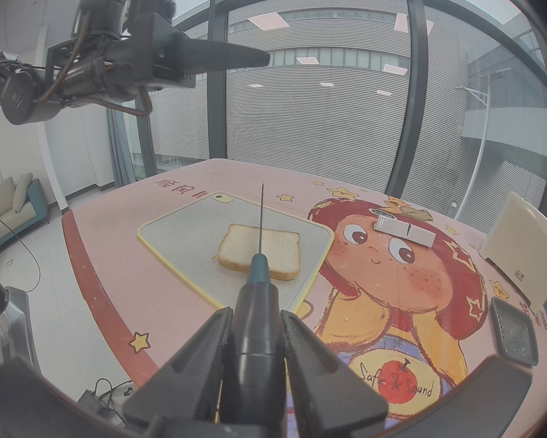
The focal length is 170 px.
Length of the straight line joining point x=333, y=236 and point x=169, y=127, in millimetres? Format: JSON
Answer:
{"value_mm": 2333}
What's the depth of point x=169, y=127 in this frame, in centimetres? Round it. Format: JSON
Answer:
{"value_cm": 176}
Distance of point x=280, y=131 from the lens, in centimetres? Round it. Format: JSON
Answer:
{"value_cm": 128}
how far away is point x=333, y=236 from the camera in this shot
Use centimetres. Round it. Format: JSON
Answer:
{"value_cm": 26}
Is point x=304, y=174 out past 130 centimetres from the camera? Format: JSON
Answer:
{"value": false}
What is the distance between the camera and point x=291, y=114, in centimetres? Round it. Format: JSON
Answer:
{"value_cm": 119}
